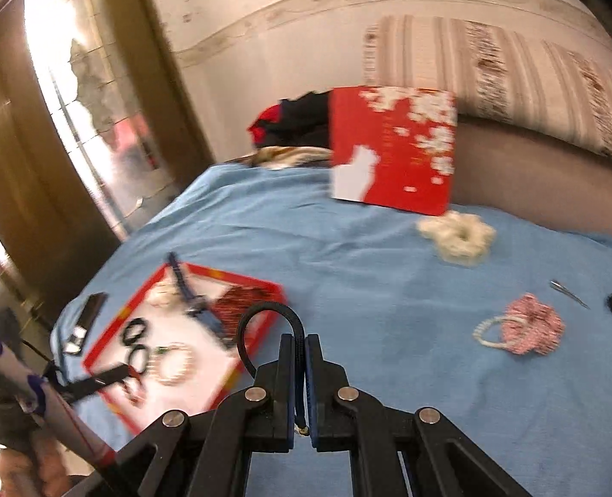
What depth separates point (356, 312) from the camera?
0.313 m

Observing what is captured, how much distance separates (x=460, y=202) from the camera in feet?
1.573

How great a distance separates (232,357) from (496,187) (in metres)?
0.556

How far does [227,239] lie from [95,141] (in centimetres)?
77.8

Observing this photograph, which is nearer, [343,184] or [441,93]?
[441,93]

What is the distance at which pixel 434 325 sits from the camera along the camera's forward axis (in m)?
0.273

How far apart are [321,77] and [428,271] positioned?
29.25 inches

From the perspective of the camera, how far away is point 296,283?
0.373 m

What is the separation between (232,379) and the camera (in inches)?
9.92

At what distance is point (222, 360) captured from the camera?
28.6 cm

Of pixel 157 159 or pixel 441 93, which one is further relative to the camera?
pixel 157 159

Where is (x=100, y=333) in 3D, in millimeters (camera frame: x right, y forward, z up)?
(-383, 360, -150)

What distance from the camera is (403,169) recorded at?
43.7cm

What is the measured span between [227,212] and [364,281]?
0.384 metres

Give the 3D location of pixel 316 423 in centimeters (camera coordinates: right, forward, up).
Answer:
(0.4, 6.4, -5.0)

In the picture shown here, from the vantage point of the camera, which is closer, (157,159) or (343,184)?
(343,184)

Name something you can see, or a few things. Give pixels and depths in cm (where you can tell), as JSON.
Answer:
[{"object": "black cord necklace", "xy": [268, 316]}, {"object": "pale bead bracelet", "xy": [490, 333]}, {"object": "red checked scrunchie", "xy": [535, 327]}, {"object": "blue bedspread", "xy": [364, 277], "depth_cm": 35.6}, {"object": "cream scrunchie", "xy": [458, 237], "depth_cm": 34.3}]

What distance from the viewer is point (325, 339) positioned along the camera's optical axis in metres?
0.294
